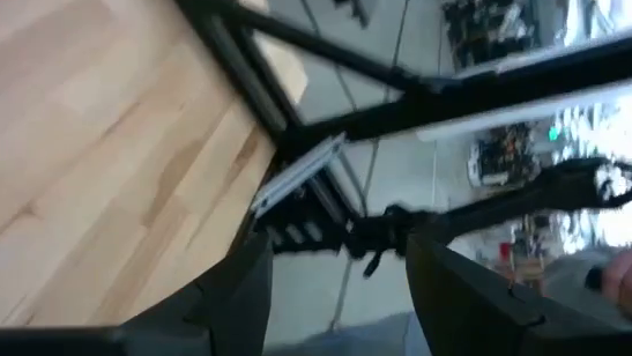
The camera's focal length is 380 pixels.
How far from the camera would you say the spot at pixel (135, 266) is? 32.4 cm.
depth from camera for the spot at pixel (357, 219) About 67.3 cm.
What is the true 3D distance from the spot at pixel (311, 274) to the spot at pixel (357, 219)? 156.6 cm or so.
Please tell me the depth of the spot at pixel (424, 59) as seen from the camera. I'd estimate 440.8 cm.
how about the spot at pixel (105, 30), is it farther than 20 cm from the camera yes
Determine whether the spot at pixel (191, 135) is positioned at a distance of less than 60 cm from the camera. yes
